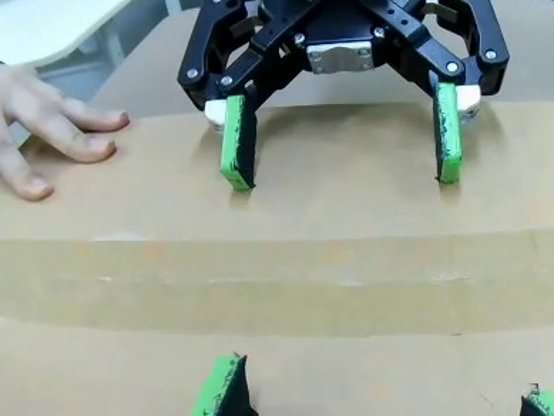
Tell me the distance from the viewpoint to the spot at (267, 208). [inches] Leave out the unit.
8.8
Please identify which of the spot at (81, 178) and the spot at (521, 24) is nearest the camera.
spot at (81, 178)
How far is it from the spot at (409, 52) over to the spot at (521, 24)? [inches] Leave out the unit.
18.4
